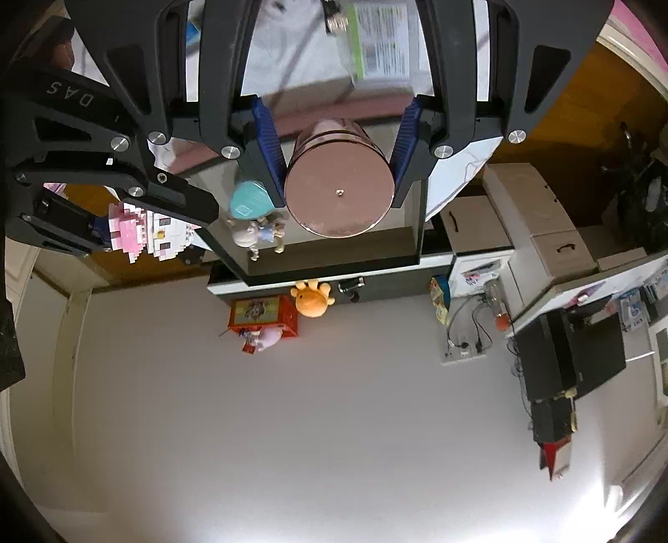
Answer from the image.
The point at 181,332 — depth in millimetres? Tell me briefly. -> I'd estimate 1500 mm.
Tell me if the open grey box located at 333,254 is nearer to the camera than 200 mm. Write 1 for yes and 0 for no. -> 0
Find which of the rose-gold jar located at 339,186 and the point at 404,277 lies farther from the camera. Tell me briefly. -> That's the point at 404,277.
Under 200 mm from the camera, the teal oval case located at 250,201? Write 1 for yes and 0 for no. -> 0
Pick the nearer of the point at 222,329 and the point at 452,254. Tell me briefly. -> The point at 452,254 is in front.
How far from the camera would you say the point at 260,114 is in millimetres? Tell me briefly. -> It's about 66 mm away.
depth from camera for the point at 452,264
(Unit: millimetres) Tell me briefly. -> About 1046 mm from the camera.
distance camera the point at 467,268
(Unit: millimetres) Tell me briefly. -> Roughly 1035 mm from the viewpoint.
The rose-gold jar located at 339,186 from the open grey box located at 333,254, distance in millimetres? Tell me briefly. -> It comes to 300 mm.
